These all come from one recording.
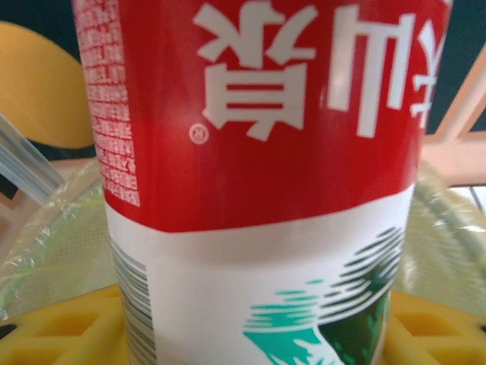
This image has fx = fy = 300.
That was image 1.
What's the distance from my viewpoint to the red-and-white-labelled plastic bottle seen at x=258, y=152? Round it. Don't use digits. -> five centimetres
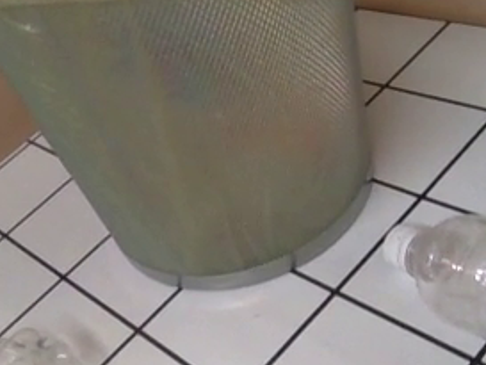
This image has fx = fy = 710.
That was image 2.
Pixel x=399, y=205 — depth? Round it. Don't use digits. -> fifty-two centimetres
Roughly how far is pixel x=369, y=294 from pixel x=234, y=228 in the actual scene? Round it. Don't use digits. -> ten centimetres
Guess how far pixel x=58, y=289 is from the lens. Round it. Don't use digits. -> fifty-five centimetres
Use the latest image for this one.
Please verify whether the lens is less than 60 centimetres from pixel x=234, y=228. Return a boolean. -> true
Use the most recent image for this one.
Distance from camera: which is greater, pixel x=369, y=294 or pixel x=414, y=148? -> pixel x=414, y=148
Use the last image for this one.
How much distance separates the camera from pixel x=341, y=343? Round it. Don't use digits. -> forty-five centimetres
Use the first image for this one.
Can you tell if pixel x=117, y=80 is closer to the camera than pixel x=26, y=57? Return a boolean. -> true
